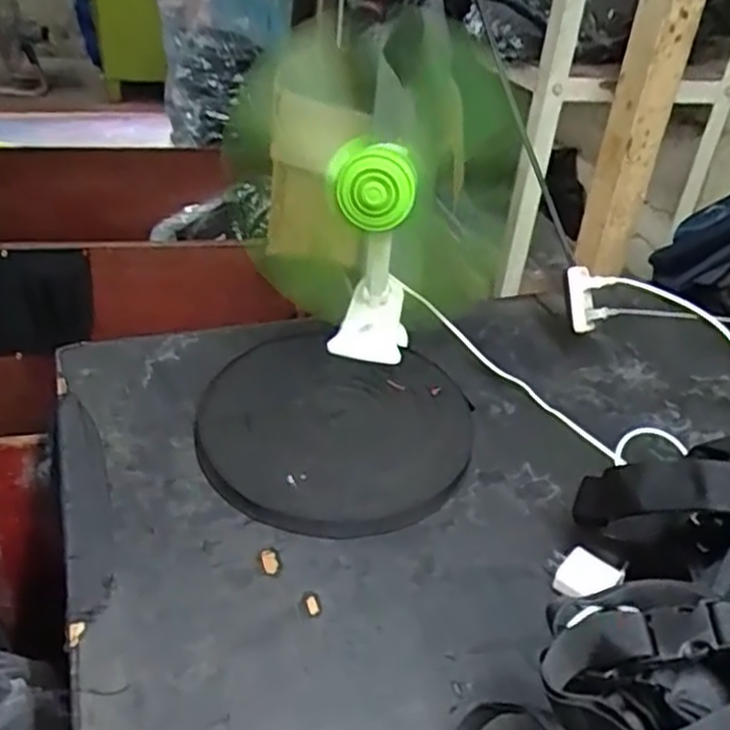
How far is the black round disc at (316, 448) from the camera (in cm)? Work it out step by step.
Edge pixels: (193, 430), (473, 430)
Physical span ≈ 28.7 cm
Span in the image = 473 − 193 = 280 px
Focal length ≈ 720 px
Distance from the camera = focal length × physical span / span in the image = 720 × 28.7 / 280 = 73.8 cm
